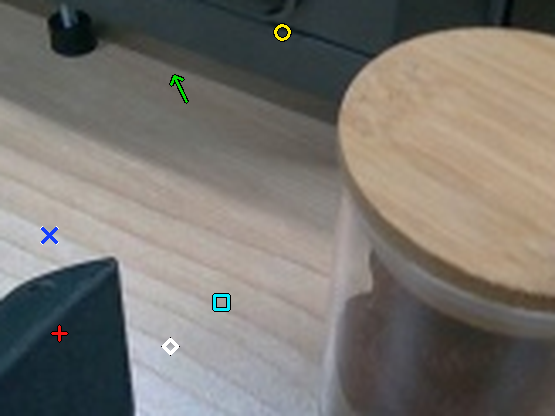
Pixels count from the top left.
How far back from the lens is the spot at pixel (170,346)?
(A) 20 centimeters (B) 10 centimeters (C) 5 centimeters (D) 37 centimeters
A
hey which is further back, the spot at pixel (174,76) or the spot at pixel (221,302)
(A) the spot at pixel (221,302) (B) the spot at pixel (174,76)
B
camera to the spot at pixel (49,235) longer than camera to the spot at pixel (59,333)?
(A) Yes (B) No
A
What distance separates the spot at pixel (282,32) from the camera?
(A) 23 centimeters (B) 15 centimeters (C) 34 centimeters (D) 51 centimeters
A
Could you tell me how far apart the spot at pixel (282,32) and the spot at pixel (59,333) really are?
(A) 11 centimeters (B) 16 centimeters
B
